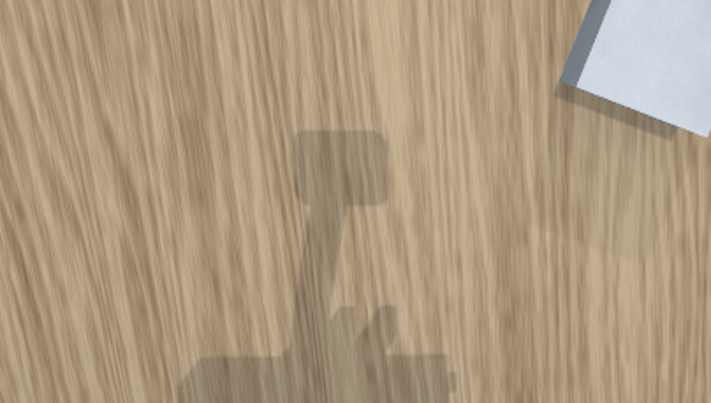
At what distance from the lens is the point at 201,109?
1.344ft

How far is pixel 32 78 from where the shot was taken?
0.414m

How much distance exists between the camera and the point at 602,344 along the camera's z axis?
1.361ft

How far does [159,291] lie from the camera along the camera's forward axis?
0.429m

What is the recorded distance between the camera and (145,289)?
1.409 feet

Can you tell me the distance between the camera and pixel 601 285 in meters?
0.409

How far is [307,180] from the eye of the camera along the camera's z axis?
1.351 ft

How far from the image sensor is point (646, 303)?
40.9cm
